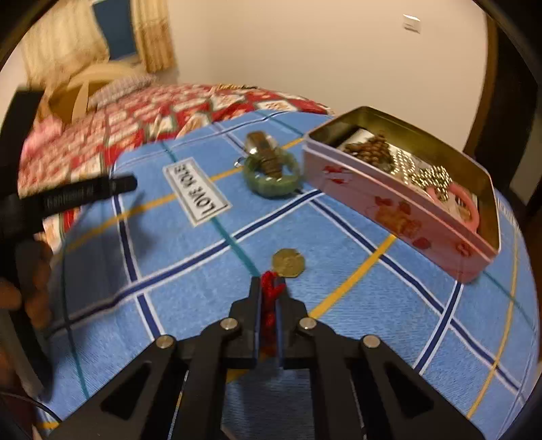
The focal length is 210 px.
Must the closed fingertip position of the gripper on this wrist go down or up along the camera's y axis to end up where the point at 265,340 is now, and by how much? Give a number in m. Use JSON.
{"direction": "down", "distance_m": 0.019}

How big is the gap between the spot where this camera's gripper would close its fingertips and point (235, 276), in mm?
21

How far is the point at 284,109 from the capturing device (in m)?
0.365

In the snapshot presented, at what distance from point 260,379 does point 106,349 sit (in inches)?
3.88

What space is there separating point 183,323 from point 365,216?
15.9 centimetres

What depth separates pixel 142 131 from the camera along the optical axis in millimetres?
305

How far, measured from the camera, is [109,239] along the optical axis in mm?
142

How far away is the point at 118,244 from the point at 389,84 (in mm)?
1314

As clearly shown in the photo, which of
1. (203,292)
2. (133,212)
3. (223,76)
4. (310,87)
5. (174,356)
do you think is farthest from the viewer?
(223,76)

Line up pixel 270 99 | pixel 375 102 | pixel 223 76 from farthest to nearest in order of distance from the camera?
pixel 223 76 → pixel 375 102 → pixel 270 99

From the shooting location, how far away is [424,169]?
0.612ft

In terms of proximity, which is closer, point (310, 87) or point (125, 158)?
point (125, 158)

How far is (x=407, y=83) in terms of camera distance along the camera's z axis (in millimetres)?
689

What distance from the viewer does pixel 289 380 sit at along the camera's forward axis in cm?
8.7

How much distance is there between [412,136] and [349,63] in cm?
112.8

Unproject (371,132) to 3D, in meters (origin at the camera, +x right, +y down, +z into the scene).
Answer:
(0.149, -0.138, 0.239)

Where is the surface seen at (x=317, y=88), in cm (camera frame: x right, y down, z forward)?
(35.6, -95.7, 111.2)

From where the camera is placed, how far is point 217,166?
210 mm

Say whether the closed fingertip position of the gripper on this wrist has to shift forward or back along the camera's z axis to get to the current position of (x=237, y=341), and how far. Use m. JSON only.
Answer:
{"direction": "back", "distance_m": 0.058}

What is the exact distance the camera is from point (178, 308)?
0.372 feet

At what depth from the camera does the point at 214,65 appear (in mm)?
1549

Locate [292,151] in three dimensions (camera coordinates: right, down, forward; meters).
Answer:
(0.031, -0.090, 0.222)

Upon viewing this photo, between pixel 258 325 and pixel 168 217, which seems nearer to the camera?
pixel 258 325

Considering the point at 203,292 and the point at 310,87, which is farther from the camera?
the point at 310,87

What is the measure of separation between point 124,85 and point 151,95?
82.6 cm

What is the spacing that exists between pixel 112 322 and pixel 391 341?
6.93 inches

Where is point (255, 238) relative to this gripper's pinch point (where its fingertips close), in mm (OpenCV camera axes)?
(-8, -31, 21)
